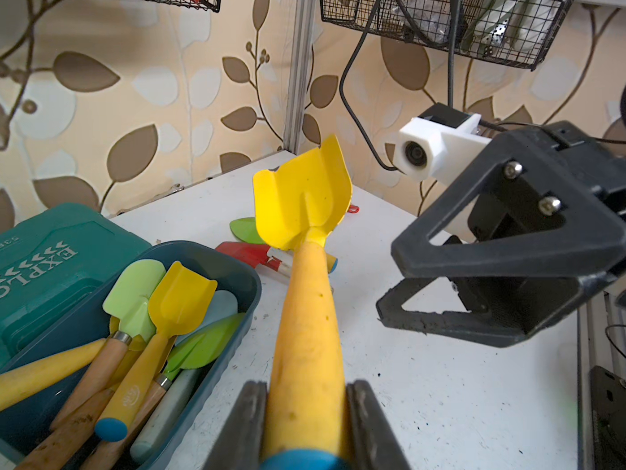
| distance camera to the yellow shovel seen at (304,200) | 18.5 centimetres |
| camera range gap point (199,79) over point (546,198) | 44.8 centimetres |
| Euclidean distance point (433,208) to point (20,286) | 42.9 centimetres |
